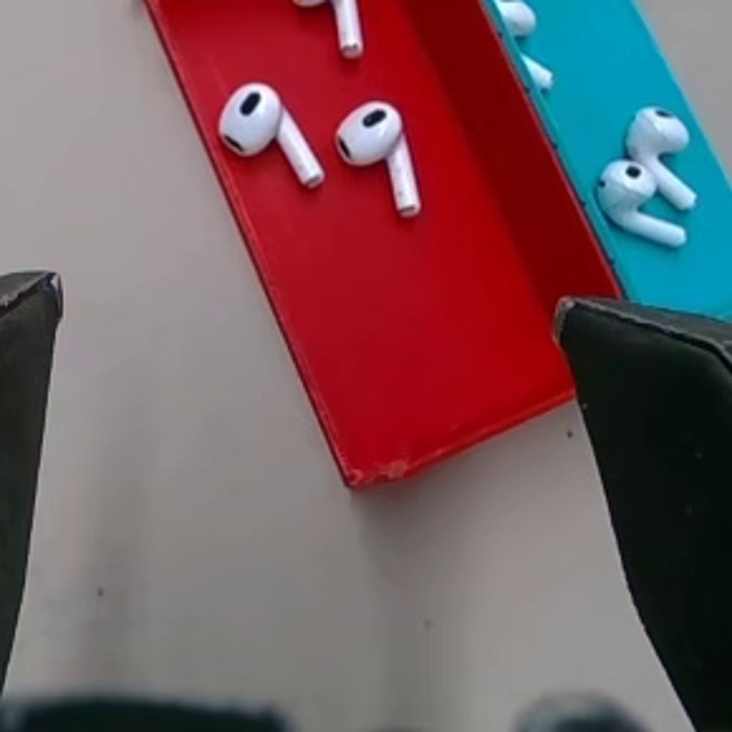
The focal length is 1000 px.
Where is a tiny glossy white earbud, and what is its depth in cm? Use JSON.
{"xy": [372, 132], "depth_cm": 26.1}
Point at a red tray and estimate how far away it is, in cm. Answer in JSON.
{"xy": [417, 321], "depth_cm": 26.1}
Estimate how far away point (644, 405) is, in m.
0.087
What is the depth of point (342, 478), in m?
0.244
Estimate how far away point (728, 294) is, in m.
0.285
